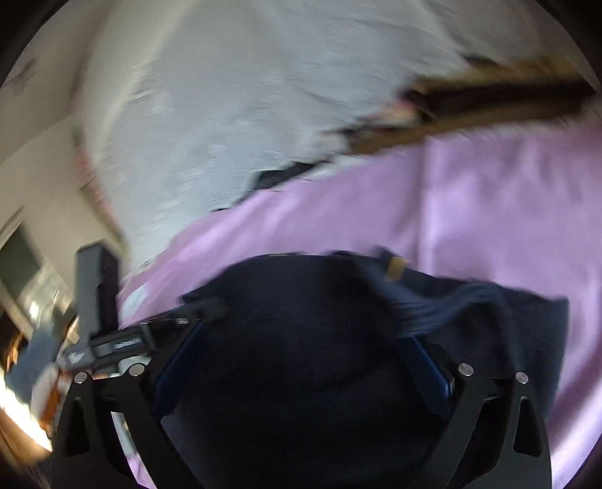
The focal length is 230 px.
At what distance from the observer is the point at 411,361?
8.8cm

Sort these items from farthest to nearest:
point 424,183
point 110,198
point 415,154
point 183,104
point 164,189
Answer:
1. point 110,198
2. point 164,189
3. point 183,104
4. point 415,154
5. point 424,183

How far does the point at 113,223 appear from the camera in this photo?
4.393ft

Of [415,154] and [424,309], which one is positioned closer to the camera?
[424,309]

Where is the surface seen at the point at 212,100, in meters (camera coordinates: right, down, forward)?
(-0.226, -0.387, 0.455)

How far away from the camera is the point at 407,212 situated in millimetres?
192

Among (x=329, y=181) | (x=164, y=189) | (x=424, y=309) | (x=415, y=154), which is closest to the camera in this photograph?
(x=424, y=309)

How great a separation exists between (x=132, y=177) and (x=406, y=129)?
948 millimetres

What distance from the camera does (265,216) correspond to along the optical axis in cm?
36.5

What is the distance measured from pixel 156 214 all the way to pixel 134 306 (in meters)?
0.47

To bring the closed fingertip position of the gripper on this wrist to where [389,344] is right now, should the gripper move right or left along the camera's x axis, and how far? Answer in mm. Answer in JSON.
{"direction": "right", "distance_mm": 50}

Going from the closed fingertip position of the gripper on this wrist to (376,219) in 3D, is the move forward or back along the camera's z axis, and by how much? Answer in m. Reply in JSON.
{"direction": "forward", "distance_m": 0.087}

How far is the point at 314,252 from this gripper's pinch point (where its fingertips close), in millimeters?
128

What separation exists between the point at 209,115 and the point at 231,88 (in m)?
0.11

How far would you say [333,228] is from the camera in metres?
0.25

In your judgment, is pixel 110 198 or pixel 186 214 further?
pixel 110 198

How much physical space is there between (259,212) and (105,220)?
176.4 cm

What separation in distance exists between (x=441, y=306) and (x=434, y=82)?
37.5 centimetres

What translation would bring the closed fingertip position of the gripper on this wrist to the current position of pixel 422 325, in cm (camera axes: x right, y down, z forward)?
(6.3, 0.1, -2.2)

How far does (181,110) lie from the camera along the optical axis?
0.49 meters

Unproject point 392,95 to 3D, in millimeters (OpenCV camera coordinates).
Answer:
(154, -271, 302)

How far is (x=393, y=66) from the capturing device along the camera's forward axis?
260 millimetres

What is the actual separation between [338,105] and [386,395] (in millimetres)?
436

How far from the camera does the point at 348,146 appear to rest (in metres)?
0.43

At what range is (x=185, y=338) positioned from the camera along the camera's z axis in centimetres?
9.1

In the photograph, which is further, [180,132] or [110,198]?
[110,198]

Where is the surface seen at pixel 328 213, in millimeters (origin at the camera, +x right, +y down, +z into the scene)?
(31, -49, 271)
